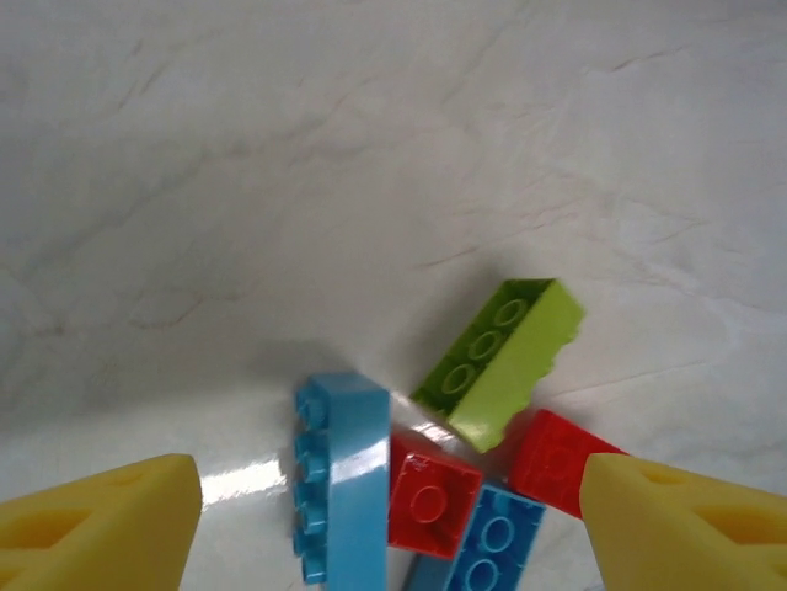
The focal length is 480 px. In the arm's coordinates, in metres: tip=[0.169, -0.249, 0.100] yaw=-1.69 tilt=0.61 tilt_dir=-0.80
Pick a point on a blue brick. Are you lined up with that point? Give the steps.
Blue brick: pixel (342, 474)
Going straight down, the gripper lands at: (314, 418)
Error right in the image ≈ 0.007 m
Error up in the image ≈ -0.017 m
Image right, in the arm's axes = (cos(yaw), sin(yaw)) = (cos(-1.69), sin(-1.69)) = (-0.119, -0.993)
Image up, in the arm's axes = (-sin(yaw), cos(yaw)) = (0.993, -0.119)
Move = error right × image right + error up × image up = 0.007 × (-0.119, -0.993) + (-0.017) × (0.993, -0.119) = (-0.018, -0.005) m
Goal = tip + move = (0.169, -0.249) + (-0.018, -0.005) = (0.151, -0.254) m
Distance to move = √((-0.018)² + (-0.005)²) = 0.019 m
Lined up (within 0.02 m)? 0.019 < 0.02, so yes
